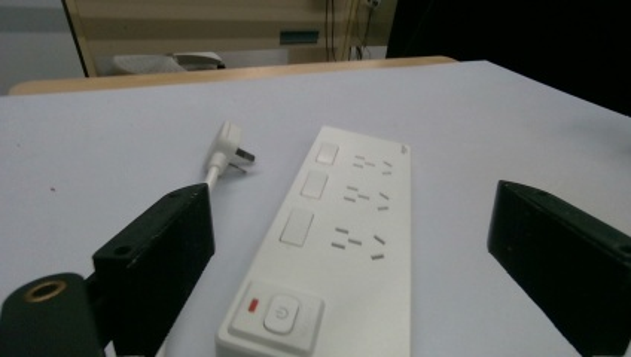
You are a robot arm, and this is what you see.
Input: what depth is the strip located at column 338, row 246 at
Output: 18.8 cm
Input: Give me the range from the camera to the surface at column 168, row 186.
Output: 24.4 cm
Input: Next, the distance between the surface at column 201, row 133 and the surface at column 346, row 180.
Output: 15.8 cm
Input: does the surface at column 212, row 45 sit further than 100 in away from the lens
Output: nope
